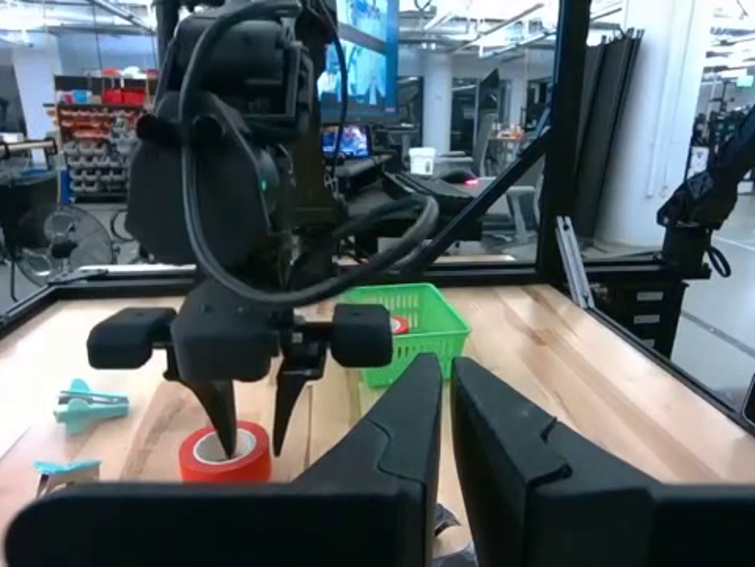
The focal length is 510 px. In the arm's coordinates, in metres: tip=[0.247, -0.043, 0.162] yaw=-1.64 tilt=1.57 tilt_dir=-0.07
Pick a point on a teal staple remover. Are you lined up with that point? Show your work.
Teal staple remover: at (88, 407)
Spot straight below the gripper: below the image
Offset right in the image ≈ -0.274 m
Offset up in the image ≈ 0.274 m
Image right, in the arm's axes = (cos(yaw), sin(yaw)) = (cos(-1.64), sin(-1.64)) = (-0.069, -0.998)
Image up, in the arm's axes = (-sin(yaw), cos(yaw)) = (0.998, -0.069)
Move = offset right · image right + offset up · image up = -0.274 · (-0.069, -0.998) + 0.274 · (0.998, -0.069) = (0.292, 0.255) m
Target = tip + move = (0.247, -0.043) + (0.292, 0.255) = (0.539, 0.212) m
Distance to move = √(0.292² + 0.255²) = 0.388 m
Lined up (within 0.02 m)? 0.388 ≥ 0.02, so no
